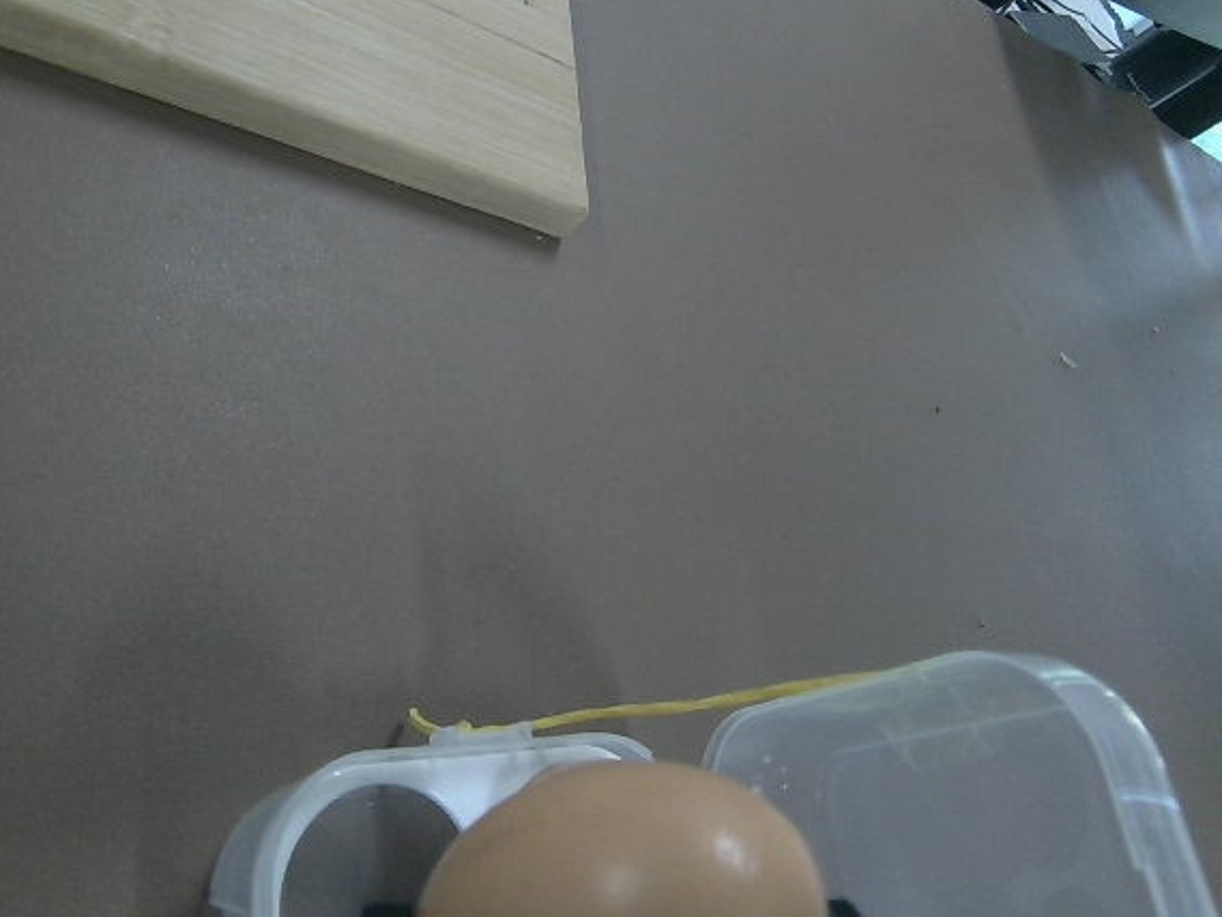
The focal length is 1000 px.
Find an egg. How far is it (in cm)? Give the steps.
Location: (600, 840)
Endpoints: (456, 839), (802, 839)
Span in pixels = 802 - 456 = 346 px
Real span: about 5.1 cm
Distance = focal length * real span / span in pixels = 1000 * 5.1 / 346 = 14.7 cm
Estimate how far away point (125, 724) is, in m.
0.208
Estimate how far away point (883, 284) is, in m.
0.457
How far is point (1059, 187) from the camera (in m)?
0.629
